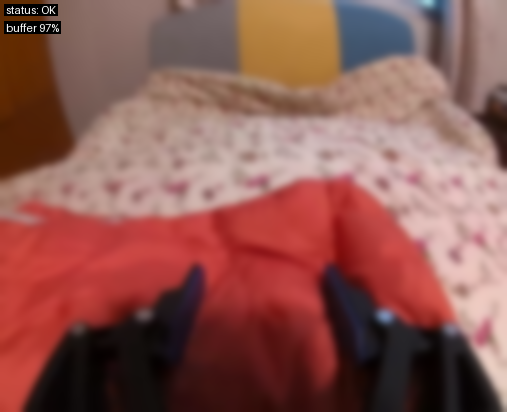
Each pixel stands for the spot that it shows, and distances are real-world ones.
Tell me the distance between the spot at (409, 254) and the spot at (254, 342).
0.090 m.
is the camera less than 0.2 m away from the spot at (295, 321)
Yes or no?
Yes.
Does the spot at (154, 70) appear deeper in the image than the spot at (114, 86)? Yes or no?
No.
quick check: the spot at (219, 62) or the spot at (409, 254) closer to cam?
The spot at (409, 254).
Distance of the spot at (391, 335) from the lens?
0.059 m.
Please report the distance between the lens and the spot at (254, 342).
0.093 m.
